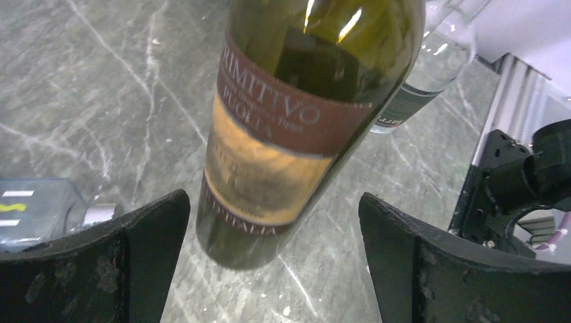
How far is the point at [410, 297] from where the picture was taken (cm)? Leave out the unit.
9.0
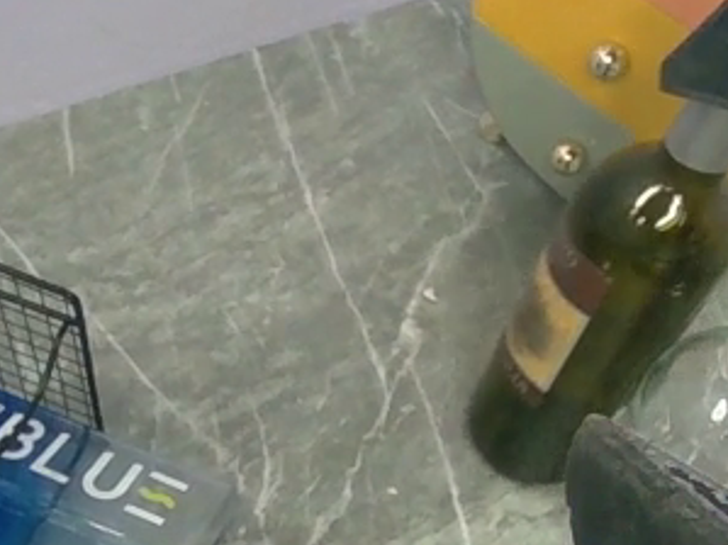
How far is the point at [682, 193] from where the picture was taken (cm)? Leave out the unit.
44.1
